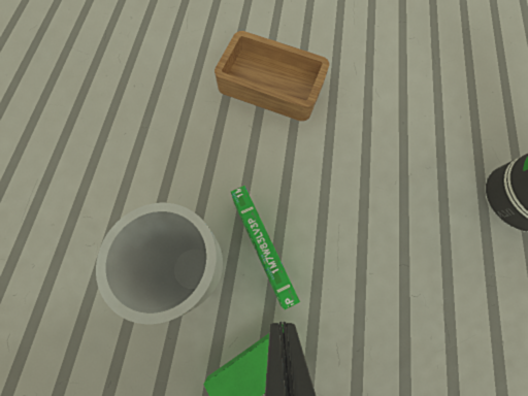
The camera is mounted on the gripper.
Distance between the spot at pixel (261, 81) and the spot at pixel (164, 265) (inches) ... 6.5
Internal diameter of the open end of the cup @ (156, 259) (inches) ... 1.7
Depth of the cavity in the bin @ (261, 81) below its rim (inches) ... 0.5
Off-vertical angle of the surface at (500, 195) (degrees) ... 0
